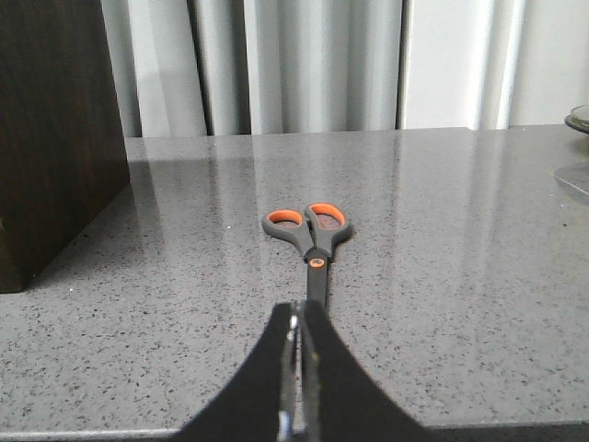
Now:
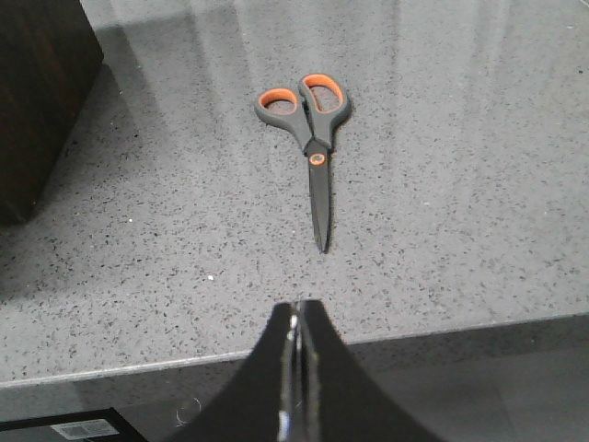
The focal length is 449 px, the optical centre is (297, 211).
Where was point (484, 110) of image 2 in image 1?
[477, 244]
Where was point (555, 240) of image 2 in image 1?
[555, 352]
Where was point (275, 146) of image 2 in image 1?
[277, 253]
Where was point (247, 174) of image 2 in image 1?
[246, 272]
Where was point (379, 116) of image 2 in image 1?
[378, 240]
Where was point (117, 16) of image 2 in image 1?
[150, 155]
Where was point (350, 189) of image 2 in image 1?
[347, 291]
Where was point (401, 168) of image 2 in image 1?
[398, 280]
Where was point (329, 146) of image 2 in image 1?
[328, 255]
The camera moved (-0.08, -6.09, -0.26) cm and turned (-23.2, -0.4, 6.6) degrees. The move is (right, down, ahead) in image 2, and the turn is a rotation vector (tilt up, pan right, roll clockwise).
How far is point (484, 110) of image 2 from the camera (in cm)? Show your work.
Match in image 1: (477, 244)
Lens distortion: small
Without the rotation = (477, 244) rotated by (23.2, 0.4, -6.6) degrees = (484, 33)
Shift in y = 33 - 110 = -77 px
Pixels from centre = 33 - 211 = -178 px
Depth = (focal length * move down - pixels from centre * move ahead) / shift = (449 * (-6.09) - (-178) * (-0.26)) / (-77) = (-2734.41 - 46.28) / (-77) = -2780.69 / (-77) = 36.1 cm
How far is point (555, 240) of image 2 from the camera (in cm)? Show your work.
Match in image 1: (555, 352)
Lens distortion: small
Without the rotation = (555, 352) rotated by (23.2, 0.4, -6.6) degrees = (555, 136)
Shift in y = 136 - 240 = -104 px
Pixels from centre = 136 - 211 = -75 px
Depth = (focal length * move down - pixels from centre * move ahead) / shift = (449 * (-6.09) - (-75) * (-0.26)) / (-104) = (-2734.41 - 19.5) / (-104) = -2753.91 / (-104) = 26.5 cm
